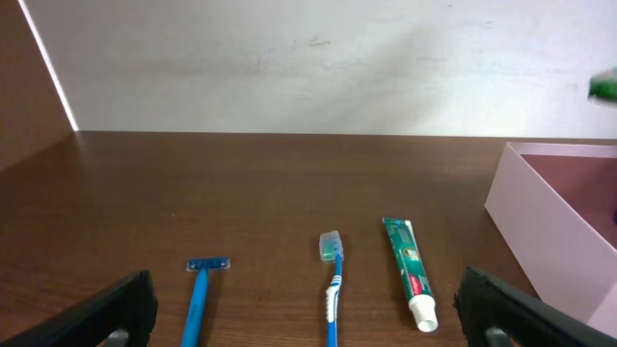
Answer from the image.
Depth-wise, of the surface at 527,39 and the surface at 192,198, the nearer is the surface at 192,198.
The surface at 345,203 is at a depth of 41.9 cm.
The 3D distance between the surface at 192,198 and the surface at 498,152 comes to 51.0 cm.
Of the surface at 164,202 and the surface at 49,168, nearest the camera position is the surface at 164,202.
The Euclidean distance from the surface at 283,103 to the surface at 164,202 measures 29.3 cm.
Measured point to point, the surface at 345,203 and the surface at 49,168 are 50.0 cm apart.
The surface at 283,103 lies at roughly 60.9 cm from the camera.
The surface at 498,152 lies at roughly 54.3 cm from the camera.
